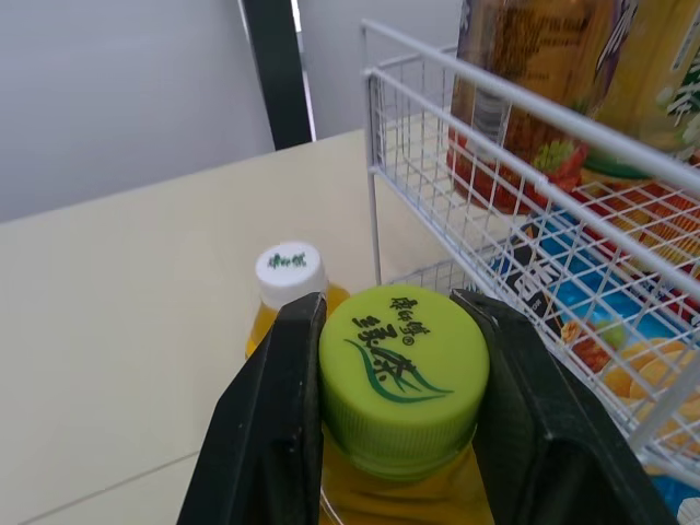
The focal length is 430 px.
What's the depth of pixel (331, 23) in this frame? Around 0.673 m.
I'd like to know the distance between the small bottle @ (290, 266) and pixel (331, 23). Around 0.620 m.
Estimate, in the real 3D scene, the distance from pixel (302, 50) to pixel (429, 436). Around 0.684 m.
